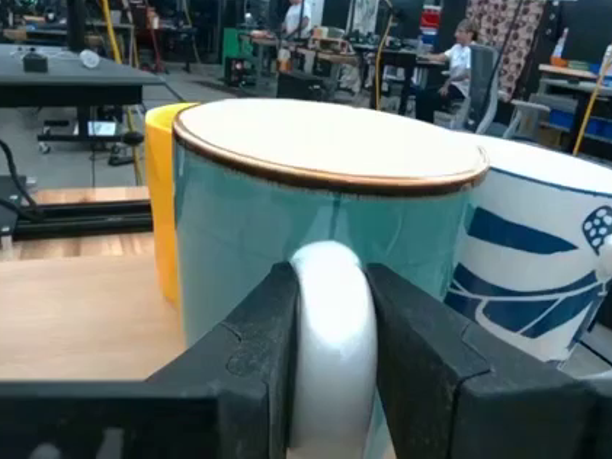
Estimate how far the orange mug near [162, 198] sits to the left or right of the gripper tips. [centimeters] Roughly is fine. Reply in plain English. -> To line the gripper up with the orange mug near [162, 198], it needs to move 7 centimeters left.
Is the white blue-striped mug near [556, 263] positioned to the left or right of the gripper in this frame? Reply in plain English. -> The side of the gripper that the white blue-striped mug near [556, 263] is on is the right.
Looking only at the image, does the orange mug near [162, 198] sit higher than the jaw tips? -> Yes.
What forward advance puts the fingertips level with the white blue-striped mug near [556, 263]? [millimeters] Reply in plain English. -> Depth-wise, along the approach, the white blue-striped mug near [556, 263] lies in front of the fingers by 37 millimeters.
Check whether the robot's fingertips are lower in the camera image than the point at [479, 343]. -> No.
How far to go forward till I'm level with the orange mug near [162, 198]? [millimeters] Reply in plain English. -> The gripper's remaining advance to be level with the orange mug near [162, 198] is 121 millimeters.
